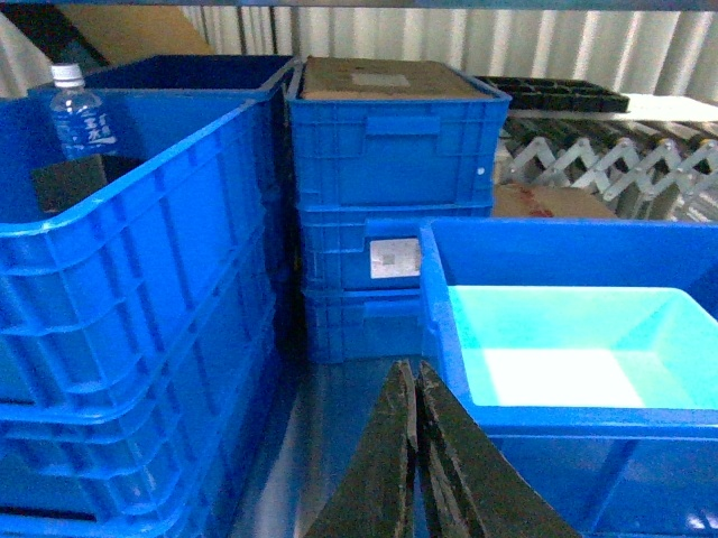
What's the length of the vector from the blue label at (81, 118) to the point at (248, 306)? No need to be exact. Reply in plain English.
roughly 30 cm
Work out how far the blue label at (81, 118) is from the camera's viewpoint. No need to be exact. Reply in plain English.
Its depth is about 55 cm.
What's the as-the-crow-flies distance from the point at (40, 470) to the point at (649, 83)? No need to be exact. Reply in plain English.
It's about 190 cm.
Estimate the distance that separates the point at (637, 68) and the point at (634, 160). No need to be exact. Reply in plain English.
~66 cm
Report the depth value at the point at (649, 83). No need to be exact. Reply in plain English.
Depth: 155 cm.
For this photo, is the point at (637, 68) or the point at (248, 306) closer to the camera? Reply in plain English.
It's the point at (248, 306).
Is the gap between the camera and the point at (346, 39) smaller than 120 cm? (yes/no)
no
